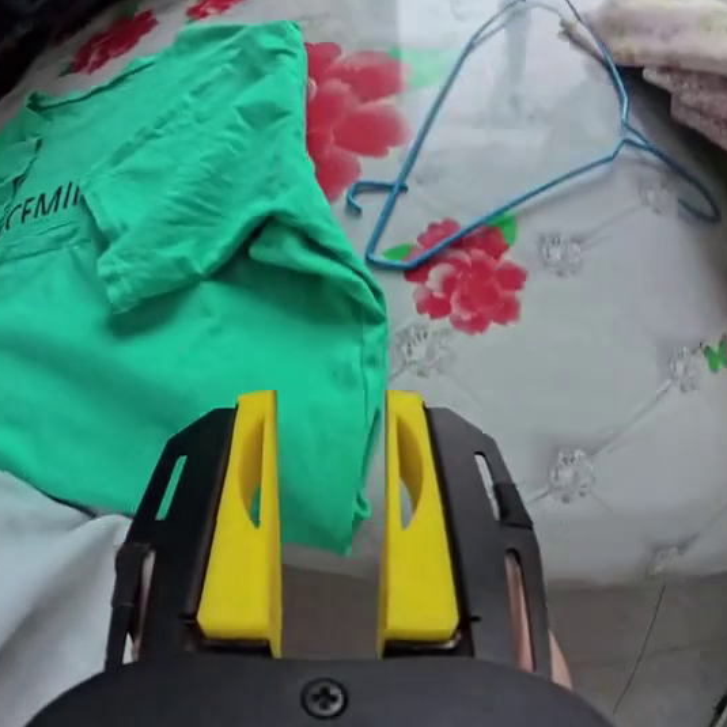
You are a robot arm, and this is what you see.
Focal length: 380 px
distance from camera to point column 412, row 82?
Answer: Approx. 11.1 in
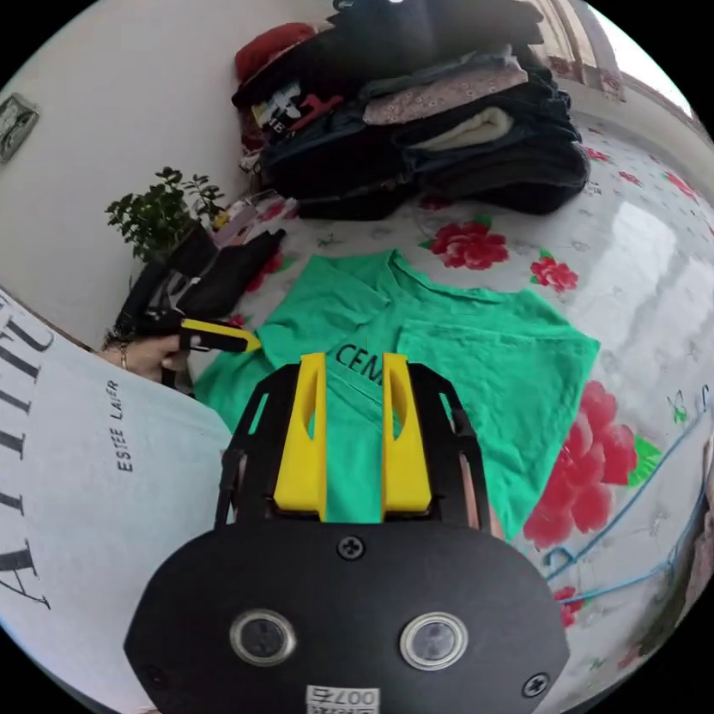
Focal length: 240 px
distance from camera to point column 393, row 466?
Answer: Approx. 2.6 in
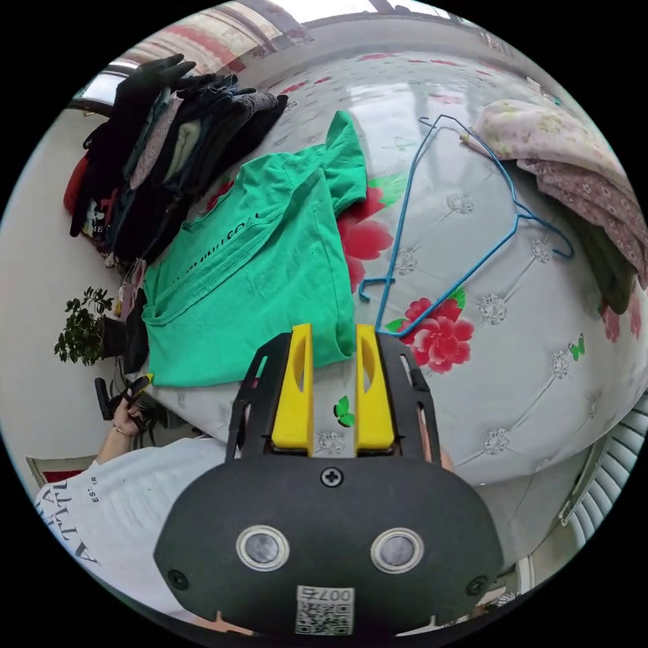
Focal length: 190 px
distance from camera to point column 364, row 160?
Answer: Approx. 9.0 in
